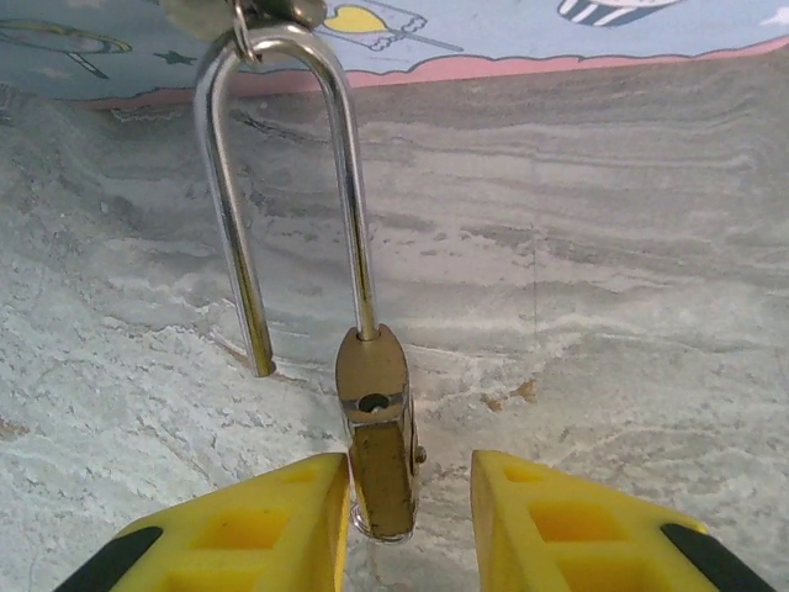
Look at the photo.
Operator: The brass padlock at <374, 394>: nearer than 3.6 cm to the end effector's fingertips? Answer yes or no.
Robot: Yes
